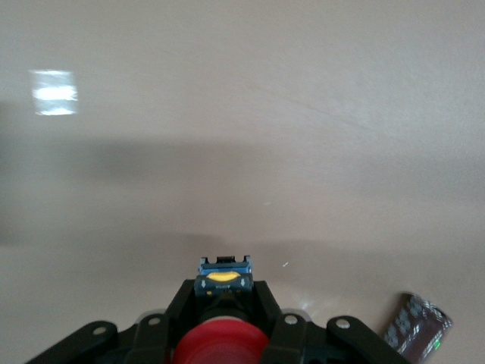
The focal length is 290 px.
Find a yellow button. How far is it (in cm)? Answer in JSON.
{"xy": [216, 276], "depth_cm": 14.3}
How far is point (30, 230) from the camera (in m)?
0.23
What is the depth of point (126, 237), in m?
0.23
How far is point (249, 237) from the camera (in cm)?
22.6
